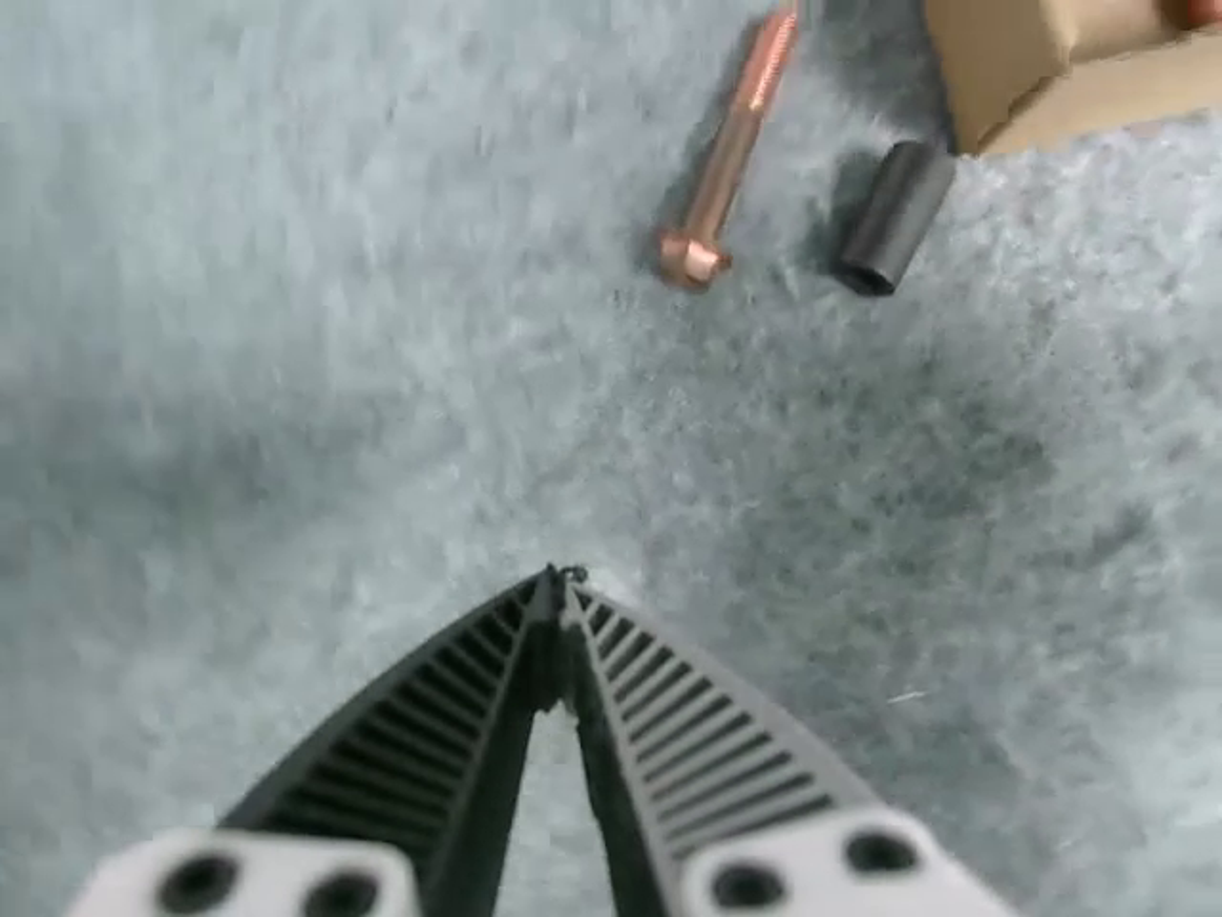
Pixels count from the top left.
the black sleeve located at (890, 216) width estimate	1.5 centimetres
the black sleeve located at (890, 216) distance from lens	20.5 centimetres
